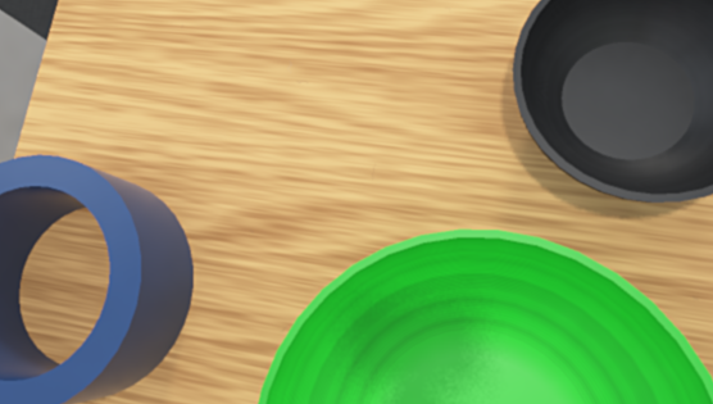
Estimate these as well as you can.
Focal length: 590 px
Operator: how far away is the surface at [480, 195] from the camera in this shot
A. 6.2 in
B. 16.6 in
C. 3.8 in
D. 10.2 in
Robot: D. 10.2 in
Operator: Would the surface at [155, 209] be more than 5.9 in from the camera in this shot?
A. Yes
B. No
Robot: A. Yes
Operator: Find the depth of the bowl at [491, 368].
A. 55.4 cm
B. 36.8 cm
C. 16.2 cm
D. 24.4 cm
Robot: D. 24.4 cm
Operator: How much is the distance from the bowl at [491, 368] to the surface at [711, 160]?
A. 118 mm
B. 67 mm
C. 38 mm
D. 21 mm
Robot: A. 118 mm
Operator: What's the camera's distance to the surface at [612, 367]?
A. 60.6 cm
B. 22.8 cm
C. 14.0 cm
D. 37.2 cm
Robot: B. 22.8 cm
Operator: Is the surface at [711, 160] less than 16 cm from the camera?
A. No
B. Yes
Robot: A. No
